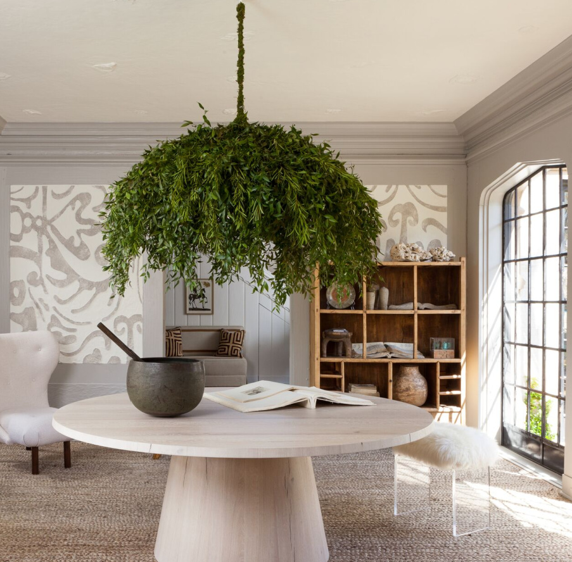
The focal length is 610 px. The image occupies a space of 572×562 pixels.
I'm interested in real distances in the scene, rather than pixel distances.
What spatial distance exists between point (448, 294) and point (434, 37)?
2299 mm

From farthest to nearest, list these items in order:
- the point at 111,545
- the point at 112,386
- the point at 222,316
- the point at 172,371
the point at 222,316 → the point at 112,386 → the point at 111,545 → the point at 172,371

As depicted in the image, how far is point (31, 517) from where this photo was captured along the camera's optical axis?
304 centimetres

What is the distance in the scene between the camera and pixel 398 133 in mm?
4861

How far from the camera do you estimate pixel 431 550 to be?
2658mm

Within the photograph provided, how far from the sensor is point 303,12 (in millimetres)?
2914

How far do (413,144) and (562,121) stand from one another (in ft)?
4.80

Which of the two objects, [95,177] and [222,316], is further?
[222,316]

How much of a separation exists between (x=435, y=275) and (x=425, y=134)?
1128 mm

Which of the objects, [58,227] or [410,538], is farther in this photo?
[58,227]

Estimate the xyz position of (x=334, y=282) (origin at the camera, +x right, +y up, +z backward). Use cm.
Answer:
(18, -1, -226)

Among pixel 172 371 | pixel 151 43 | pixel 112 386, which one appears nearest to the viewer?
pixel 172 371

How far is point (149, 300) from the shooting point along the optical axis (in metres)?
4.97

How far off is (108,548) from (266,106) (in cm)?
305

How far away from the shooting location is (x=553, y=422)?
155 inches

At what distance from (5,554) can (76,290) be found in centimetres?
264

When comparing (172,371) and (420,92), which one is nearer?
(172,371)

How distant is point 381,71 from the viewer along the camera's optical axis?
12.1 ft

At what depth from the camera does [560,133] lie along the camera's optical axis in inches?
143

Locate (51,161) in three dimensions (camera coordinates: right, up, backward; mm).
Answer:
(-1897, 971, -4949)

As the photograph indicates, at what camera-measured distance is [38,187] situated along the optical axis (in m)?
4.95

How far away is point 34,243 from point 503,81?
368 cm

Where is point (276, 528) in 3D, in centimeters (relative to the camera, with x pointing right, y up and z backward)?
(-3, -91, -223)
